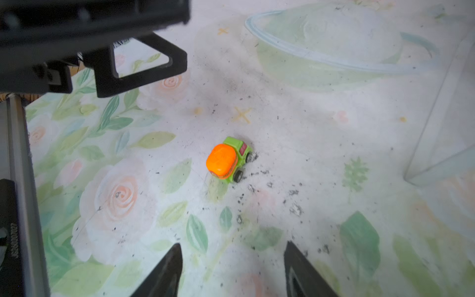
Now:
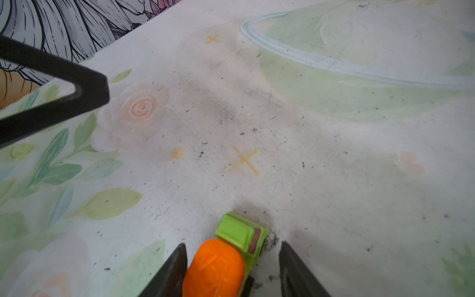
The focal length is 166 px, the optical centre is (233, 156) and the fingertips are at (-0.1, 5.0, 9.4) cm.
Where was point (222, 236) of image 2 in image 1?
[226, 143]
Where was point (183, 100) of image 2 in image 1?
[201, 76]
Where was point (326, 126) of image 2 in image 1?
[296, 95]
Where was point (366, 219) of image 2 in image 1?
[308, 146]
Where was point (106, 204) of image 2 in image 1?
[152, 140]
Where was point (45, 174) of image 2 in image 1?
[108, 124]
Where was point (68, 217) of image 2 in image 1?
[128, 147]
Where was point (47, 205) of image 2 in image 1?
[113, 141]
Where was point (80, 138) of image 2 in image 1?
[129, 101]
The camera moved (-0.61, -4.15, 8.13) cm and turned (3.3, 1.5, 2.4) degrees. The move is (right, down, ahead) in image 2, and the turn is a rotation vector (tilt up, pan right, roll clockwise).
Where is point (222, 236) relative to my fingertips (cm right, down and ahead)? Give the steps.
In image 1: (226, 143)
Lens distortion: small, but non-square pixels can throw off triangulation
Estimated depth ≈ 8.8 cm
Right of the camera ≈ -0.5 cm
Down from the camera ≈ 3.9 cm
From the fingertips = (right, down, depth) - fingertips = (-0.5, 3.9, 8.8) - (-0.1, 5.0, 9.4) = (-0.4, -1.1, -0.6) cm
Between the fingers? maybe
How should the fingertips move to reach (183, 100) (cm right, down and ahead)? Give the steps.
In image 1: (201, 76)
Lens distortion: small
With the camera's turn undone = (201, 76) rotated by (-3.3, -1.5, -2.4) degrees = (194, 89)
Shift in x = 194 - 183 = 11 px
Pixels from centre = 194 - 233 = -39 px
Depth = (focal length * move right - pixels from centre * move ahead) / shift = (166 * (-0.61) - (-39) * 8.13) / 11 = (-101.26 - (-317.07)) / 11 = 215.81 / 11 = 19.6 cm
Right of the camera ≈ -5.8 cm
Down from the camera ≈ -6.2 cm
From the fingertips = (right, down, depth) - fingertips = (-5.8, -6.2, 19.6) - (-0.1, 5.0, 9.4) = (-5.7, -11.2, 10.2) cm
Between the fingers? no
